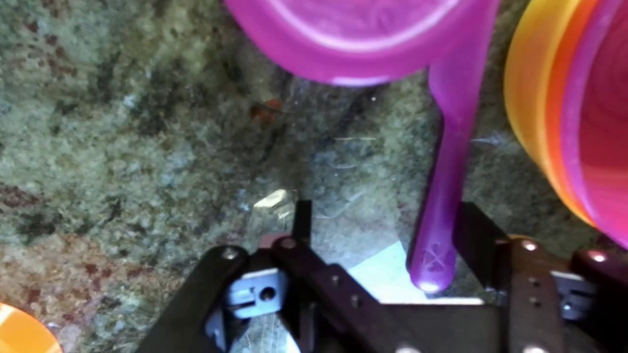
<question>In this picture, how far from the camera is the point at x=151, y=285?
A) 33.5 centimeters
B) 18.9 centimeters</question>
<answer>B) 18.9 centimeters</answer>
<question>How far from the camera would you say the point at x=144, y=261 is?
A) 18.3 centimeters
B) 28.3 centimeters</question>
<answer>A) 18.3 centimeters</answer>
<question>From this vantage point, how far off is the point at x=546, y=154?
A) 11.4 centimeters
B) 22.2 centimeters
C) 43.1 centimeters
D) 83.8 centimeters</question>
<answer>A) 11.4 centimeters</answer>
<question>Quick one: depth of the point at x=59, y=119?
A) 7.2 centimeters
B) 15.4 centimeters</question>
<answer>B) 15.4 centimeters</answer>
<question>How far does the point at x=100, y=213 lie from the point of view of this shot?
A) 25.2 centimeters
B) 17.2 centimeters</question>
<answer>B) 17.2 centimeters</answer>
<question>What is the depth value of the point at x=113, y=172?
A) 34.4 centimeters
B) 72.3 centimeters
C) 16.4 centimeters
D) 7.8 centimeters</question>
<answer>C) 16.4 centimeters</answer>
